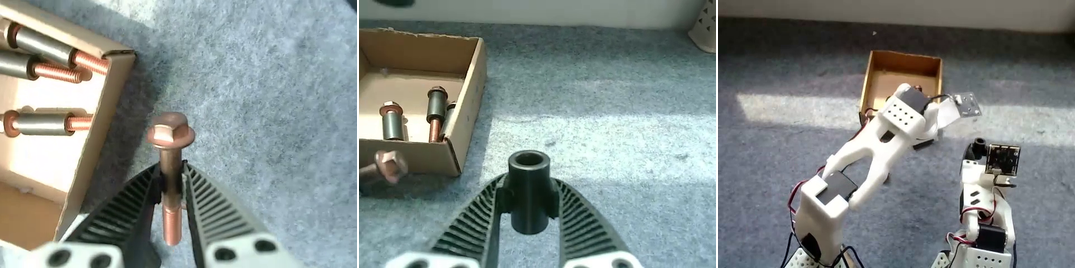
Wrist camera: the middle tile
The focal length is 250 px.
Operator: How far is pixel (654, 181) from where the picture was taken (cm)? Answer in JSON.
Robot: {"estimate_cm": 24.3}
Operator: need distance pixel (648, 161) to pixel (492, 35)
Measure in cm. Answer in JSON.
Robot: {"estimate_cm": 29.3}
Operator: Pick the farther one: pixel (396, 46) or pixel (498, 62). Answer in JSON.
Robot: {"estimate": "pixel (498, 62)"}
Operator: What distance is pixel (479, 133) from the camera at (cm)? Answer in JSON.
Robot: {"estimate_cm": 26.5}
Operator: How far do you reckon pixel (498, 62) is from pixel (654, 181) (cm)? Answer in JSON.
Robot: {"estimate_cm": 24.6}
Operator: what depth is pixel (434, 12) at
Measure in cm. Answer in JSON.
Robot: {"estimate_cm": 40.0}
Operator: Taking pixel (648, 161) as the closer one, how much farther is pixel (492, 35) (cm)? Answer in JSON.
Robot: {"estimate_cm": 13.6}
